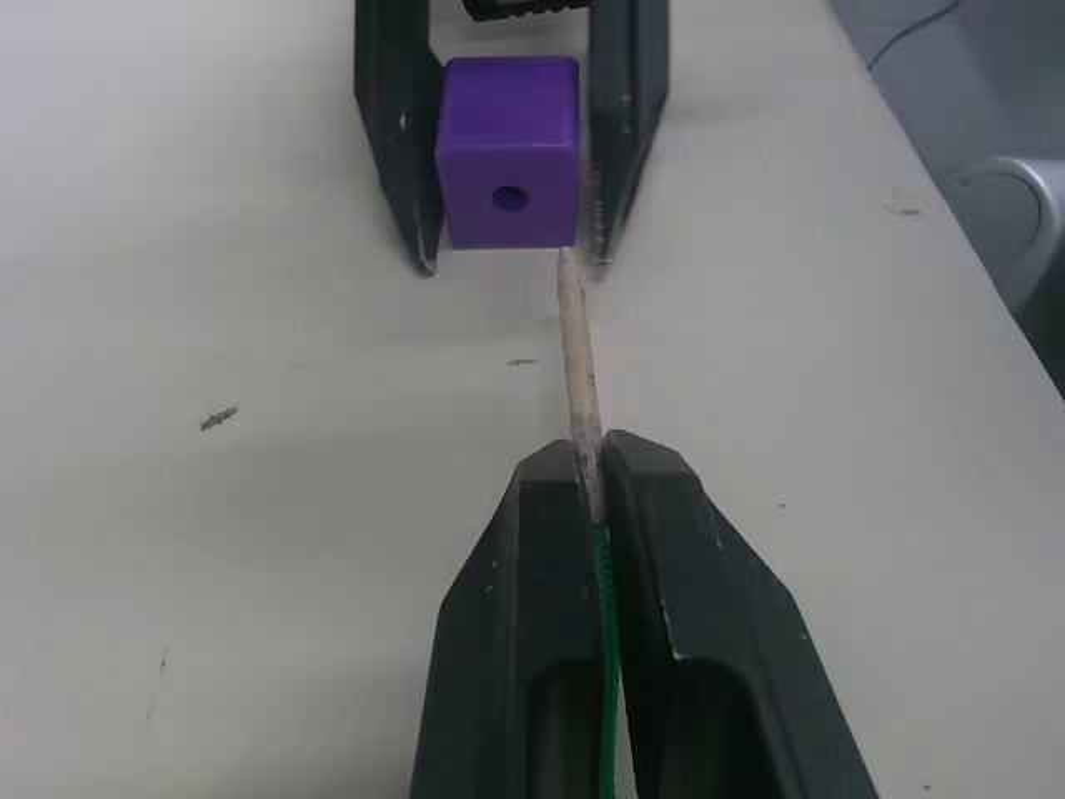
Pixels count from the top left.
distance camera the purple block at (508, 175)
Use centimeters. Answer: About 12.8 cm.
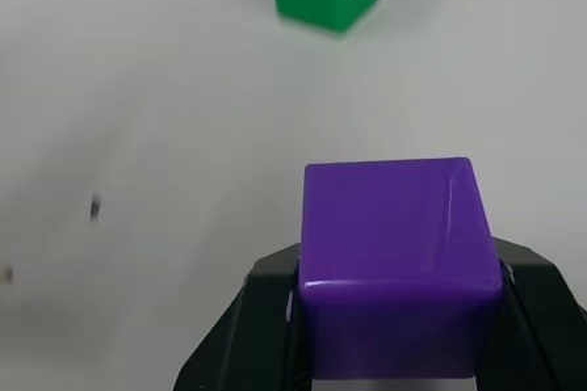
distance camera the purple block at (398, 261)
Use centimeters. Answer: About 7.3 cm.
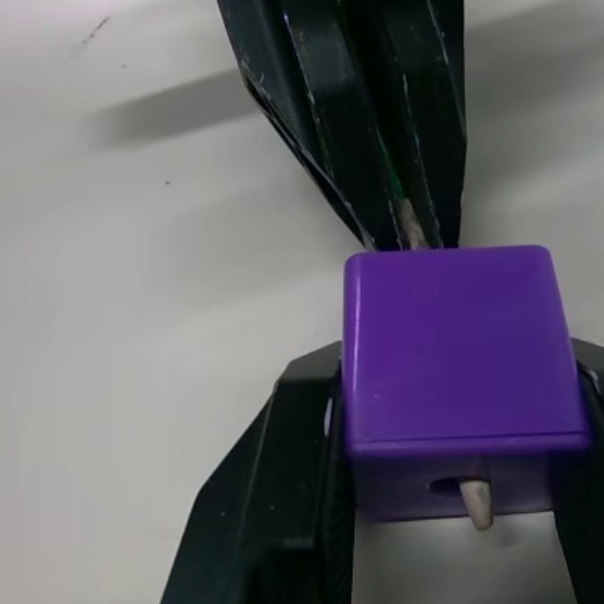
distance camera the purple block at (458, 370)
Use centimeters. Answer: About 7.2 cm.
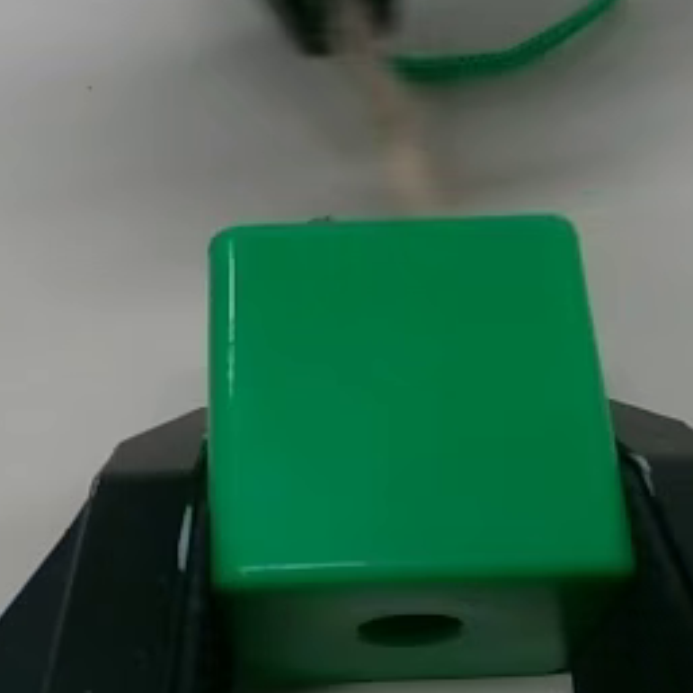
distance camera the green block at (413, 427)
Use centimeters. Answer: About 6.8 cm.
